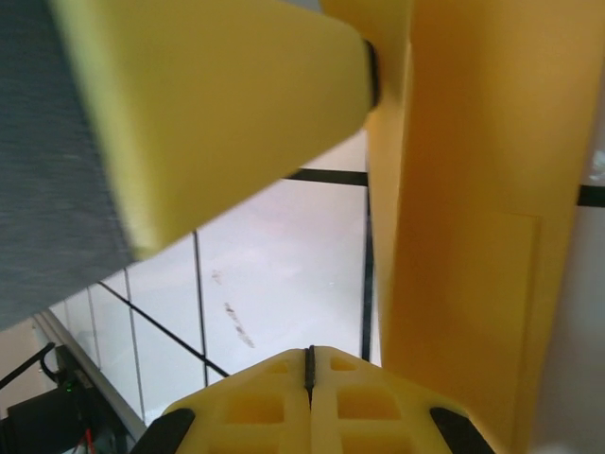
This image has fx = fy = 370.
**Question:** camera-to-spot at x=268, y=344 minus camera-to-spot at x=426, y=177?
A. 0.05 meters B. 0.07 meters C. 0.03 meters D. 0.10 meters
**Answer:** B

**Question:** What's the depth to the spot at x=196, y=410?
A. 0.06 meters B. 0.04 meters
**Answer:** A

**Question:** how far away is the spot at x=556, y=17 from the camera in this shot
A. 0.16 meters B. 0.07 meters C. 0.10 meters
**Answer:** B

**Question:** Work out how far the spot at x=473, y=156 is from the camera's viewpoint.
A. 0.08 meters B. 0.30 meters C. 0.15 meters
**Answer:** A

**Question:** hey which is further back, the spot at x=440, y=257 or the spot at x=55, y=349
A. the spot at x=440, y=257 B. the spot at x=55, y=349
**Answer:** B

